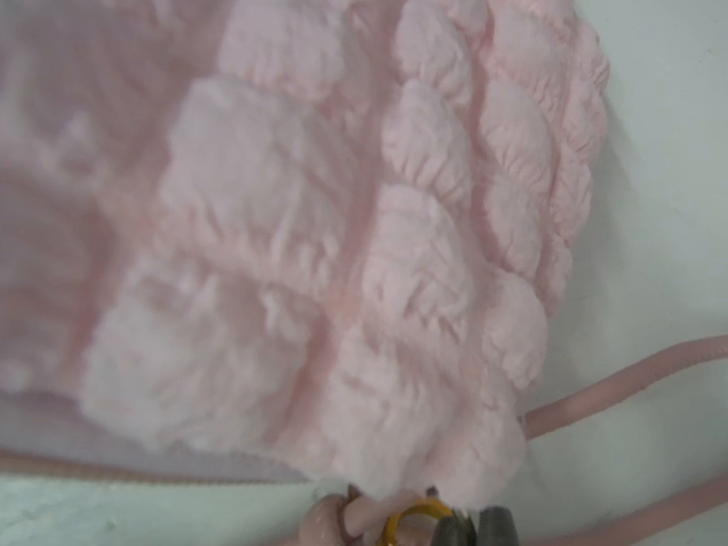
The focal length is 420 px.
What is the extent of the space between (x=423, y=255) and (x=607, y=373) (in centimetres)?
11.7

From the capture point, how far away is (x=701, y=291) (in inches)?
6.08

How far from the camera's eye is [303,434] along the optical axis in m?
0.06

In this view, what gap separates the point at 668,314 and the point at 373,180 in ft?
0.48

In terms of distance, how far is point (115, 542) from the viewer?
0.370 ft

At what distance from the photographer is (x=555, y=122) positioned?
0.10 meters

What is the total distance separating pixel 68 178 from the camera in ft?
0.18

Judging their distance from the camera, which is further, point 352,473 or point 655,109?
point 655,109

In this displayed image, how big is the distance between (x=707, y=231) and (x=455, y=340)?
0.17 metres

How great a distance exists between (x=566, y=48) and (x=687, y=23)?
0.17 m

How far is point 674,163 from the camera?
6.86 inches

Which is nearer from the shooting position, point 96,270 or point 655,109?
point 96,270

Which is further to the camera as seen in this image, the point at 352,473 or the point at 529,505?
the point at 529,505

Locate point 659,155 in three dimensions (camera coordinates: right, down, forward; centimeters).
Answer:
(13.7, -5.0, 17.5)

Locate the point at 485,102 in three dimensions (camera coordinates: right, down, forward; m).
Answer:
(0.028, -0.036, 0.091)

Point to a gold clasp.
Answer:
(412, 517)

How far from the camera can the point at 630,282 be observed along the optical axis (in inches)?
6.02

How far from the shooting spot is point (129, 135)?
0.06 meters
